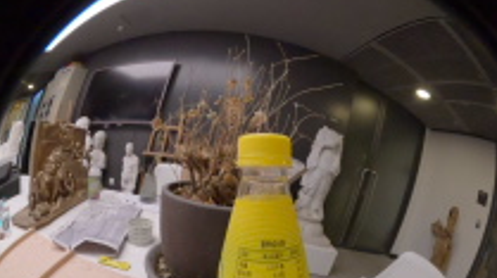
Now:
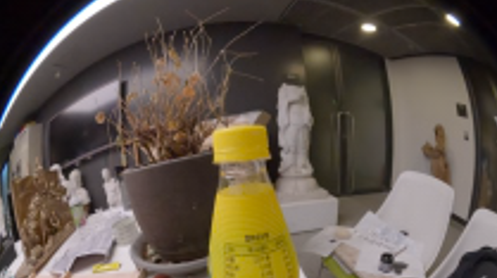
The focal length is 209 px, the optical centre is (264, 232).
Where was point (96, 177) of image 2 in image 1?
[119, 146]
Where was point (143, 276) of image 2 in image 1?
out of view
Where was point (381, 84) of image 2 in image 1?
[414, 151]
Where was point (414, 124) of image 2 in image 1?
[433, 199]
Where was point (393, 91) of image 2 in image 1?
[423, 161]
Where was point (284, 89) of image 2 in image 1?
[323, 131]
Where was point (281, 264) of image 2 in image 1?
moved
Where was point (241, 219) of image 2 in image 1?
moved
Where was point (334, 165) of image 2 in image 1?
[344, 216]
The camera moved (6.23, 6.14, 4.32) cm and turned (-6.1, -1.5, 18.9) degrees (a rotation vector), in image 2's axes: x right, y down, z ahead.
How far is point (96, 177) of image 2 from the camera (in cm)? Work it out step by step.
Match in image 1: (119, 146)
Lens distortion: too large to triangulate
Depth ≈ 197.9 cm
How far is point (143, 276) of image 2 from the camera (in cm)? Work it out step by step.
Match in image 1: out of view, so can't triangulate
Depth ≈ 35.0 cm
